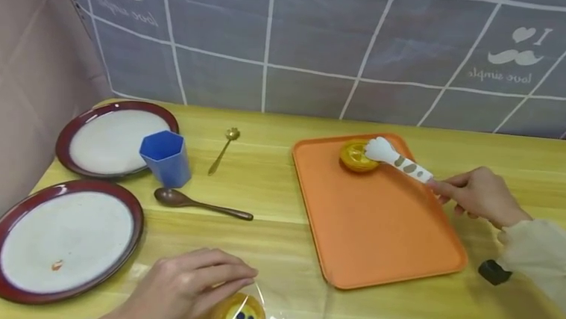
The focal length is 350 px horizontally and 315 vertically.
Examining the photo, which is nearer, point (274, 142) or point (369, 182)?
point (369, 182)

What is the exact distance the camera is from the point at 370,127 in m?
0.69

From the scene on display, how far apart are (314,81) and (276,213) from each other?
259mm

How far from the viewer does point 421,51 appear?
0.54 meters

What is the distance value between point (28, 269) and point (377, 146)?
1.790ft

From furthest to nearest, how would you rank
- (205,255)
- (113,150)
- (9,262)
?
(113,150)
(9,262)
(205,255)

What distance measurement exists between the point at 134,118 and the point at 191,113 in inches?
4.27

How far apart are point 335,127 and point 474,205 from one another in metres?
0.31

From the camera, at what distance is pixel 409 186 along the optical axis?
0.58 m

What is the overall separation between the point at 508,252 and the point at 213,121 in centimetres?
53.7

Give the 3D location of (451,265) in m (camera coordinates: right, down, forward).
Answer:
(0.242, 0.169, 0.489)

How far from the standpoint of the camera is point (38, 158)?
0.60m

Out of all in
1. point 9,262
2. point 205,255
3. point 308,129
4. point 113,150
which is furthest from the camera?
point 308,129

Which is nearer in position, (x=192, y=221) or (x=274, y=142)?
(x=192, y=221)

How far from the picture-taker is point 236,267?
359 mm

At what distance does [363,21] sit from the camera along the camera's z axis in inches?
19.39

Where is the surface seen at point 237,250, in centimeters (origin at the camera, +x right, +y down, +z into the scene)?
(-6.4, 14.4, 49.8)

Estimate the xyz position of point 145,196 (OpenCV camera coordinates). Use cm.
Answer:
(-21.6, 6.5, 55.7)

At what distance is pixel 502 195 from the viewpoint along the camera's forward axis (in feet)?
1.40

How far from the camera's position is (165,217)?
0.53 m

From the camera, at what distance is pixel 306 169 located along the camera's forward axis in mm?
604

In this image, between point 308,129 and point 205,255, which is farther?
point 308,129

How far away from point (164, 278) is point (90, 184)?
334 millimetres
